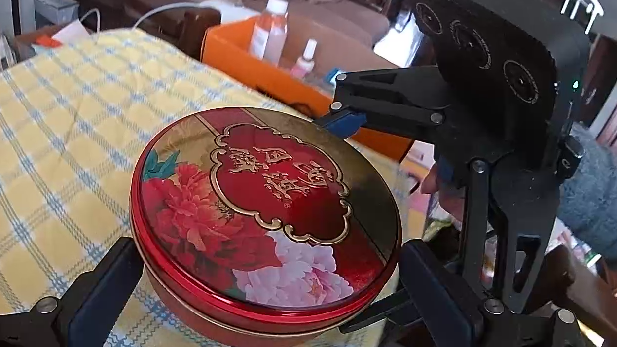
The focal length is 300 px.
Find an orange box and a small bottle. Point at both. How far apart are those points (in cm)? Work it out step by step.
Orange box: pixel (224, 50), depth ≈ 37.2 cm
Small bottle: pixel (268, 39), depth ≈ 42.2 cm
Offset in the image plane ≈ 6.6 cm
Depth offset = 42.2 − 37.2 = 5.0 cm
Distance = √(offset in the image plane² + depth offset²) = √(6.6² + 5.0²) = 8.3 cm
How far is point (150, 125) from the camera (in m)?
0.23
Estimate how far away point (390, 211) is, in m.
0.13
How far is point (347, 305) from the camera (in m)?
0.09
